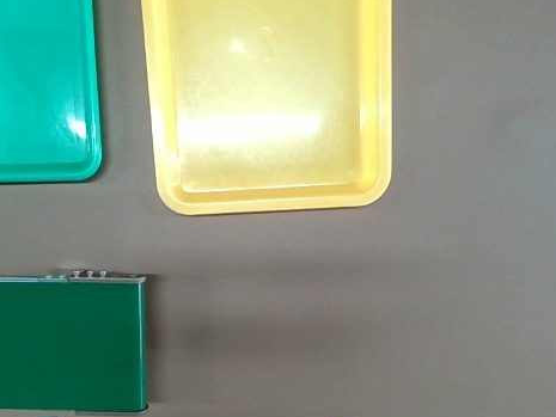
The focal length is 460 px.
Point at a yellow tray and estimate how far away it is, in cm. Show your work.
Location: (269, 66)
Edges: (150, 95), (390, 95)
Apparent span = 390 - 150 = 240 px
True span ≈ 26.3 cm
Distance = focal length · true span / apparent span = 460 · 26.3 / 240 = 50.4 cm
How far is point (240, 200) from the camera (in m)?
0.527
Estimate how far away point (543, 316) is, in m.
0.570
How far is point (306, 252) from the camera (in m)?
0.559
